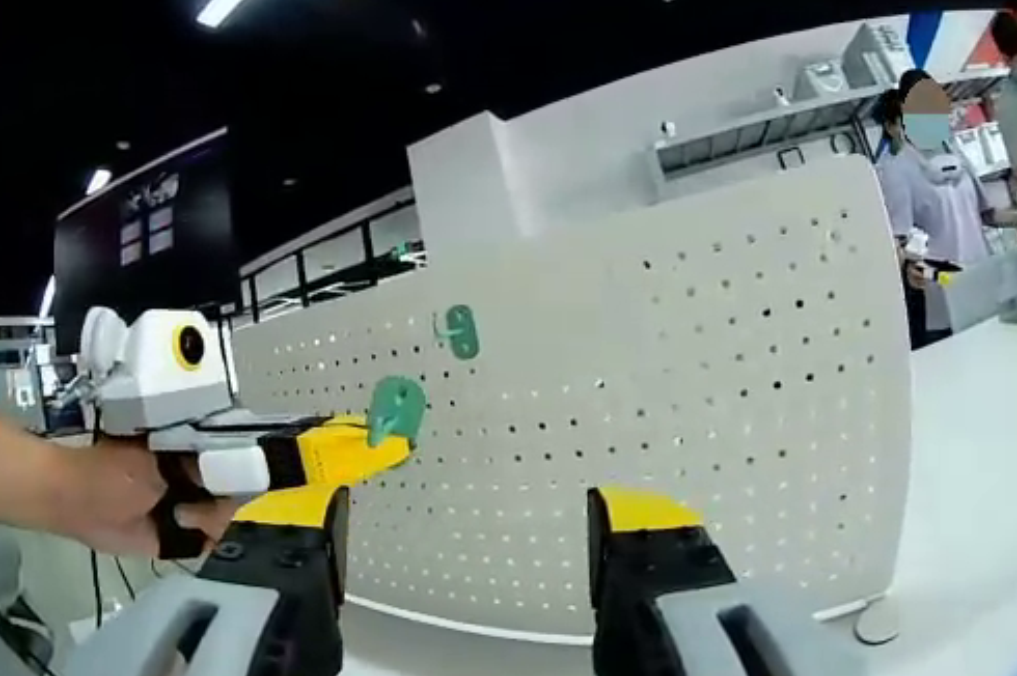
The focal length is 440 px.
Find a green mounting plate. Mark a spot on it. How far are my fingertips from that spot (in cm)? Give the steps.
Where the fingertips would meet: pixel (495, 461), depth ≈ 12.8 cm
Green mounting plate: pixel (457, 332), depth ≈ 36.2 cm
Ahead = object depth − fingertip depth = 36.2 − 12.8 = 23.4 cm
Right of the fingertips ≈ -1.2 cm
Down from the fingertips ≈ -1.4 cm
Distance = √(ahead² + right² + down²) = √(23.4² + (-1.2)² + (-1.4)²) = 23.5 cm
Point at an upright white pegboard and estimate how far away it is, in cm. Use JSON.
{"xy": [663, 376], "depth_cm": 28.1}
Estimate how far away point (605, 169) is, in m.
2.69
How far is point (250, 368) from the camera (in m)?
0.52
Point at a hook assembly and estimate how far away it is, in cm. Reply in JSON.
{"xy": [393, 403], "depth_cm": 19.0}
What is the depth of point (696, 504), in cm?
26.1
